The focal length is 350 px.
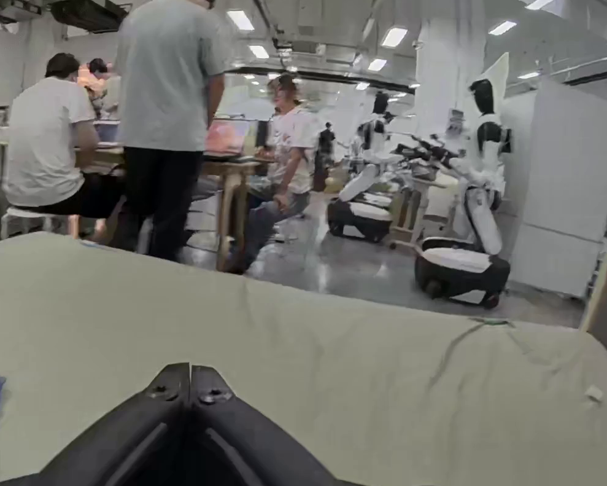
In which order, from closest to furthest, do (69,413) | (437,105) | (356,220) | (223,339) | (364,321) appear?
(69,413)
(223,339)
(364,321)
(356,220)
(437,105)

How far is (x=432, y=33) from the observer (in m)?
5.008

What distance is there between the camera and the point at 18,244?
851mm

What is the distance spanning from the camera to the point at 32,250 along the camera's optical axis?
833 millimetres

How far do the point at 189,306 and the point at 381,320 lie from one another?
0.482 m

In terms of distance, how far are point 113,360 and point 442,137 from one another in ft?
18.934

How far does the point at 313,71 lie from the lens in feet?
24.607

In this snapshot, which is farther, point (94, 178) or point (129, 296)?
point (94, 178)

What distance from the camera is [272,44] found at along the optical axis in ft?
23.744

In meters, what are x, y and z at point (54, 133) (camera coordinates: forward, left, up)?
(1.203, 1.074, 0.485)

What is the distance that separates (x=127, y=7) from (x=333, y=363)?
7863 millimetres

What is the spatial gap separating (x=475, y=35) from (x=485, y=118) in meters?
4.025

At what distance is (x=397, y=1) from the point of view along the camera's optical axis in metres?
5.577

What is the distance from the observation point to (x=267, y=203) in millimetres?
2104

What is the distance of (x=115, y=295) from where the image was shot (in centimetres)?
73.6

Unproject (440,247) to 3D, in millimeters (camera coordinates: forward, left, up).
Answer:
(2621, -1068, -46)

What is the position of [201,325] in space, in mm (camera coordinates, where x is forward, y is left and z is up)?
(706, 210, -177)

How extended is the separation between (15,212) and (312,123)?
1807 mm

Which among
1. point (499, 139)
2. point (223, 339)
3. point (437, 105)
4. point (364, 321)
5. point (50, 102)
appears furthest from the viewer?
point (437, 105)

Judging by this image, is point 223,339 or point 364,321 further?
point 364,321

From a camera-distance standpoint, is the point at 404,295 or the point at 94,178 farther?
the point at 404,295

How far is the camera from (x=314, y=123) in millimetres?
2182

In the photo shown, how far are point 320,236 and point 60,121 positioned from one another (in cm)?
275.7
